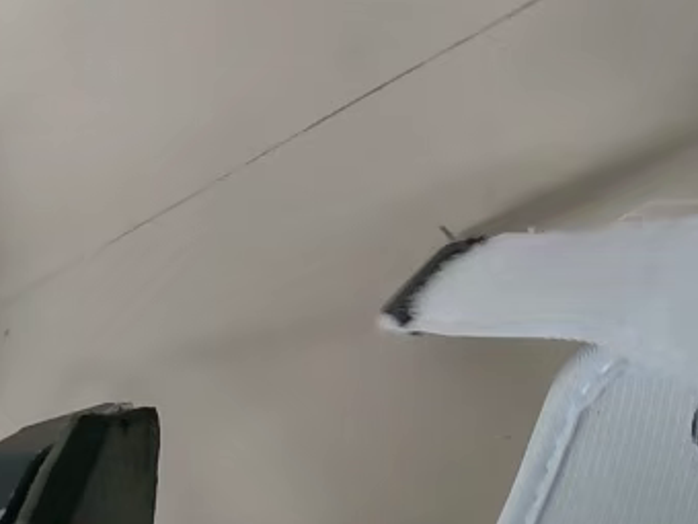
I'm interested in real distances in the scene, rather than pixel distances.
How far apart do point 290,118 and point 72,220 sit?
0.114 metres

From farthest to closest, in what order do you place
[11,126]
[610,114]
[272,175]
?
[11,126] > [272,175] > [610,114]

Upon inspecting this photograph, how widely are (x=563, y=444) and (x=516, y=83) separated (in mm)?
86

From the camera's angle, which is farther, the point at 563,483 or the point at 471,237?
the point at 471,237

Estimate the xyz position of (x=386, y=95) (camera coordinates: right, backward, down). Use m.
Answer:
(0.009, -0.193, -0.038)

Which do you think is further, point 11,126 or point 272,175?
point 11,126

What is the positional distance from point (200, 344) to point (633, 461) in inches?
6.02

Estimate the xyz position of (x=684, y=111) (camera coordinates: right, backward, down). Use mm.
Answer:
(58, -141, -26)

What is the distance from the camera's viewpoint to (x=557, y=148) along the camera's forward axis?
0.524 feet

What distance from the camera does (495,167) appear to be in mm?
169

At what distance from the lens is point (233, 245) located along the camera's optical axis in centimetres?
22.8

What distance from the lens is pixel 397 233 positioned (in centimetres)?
18.6

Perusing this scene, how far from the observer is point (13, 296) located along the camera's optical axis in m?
0.317

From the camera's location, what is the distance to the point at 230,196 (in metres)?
0.230

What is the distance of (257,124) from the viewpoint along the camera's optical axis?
0.736ft

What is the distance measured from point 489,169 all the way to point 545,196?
1.5 cm

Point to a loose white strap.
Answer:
[616, 296]

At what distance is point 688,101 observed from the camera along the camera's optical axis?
141mm
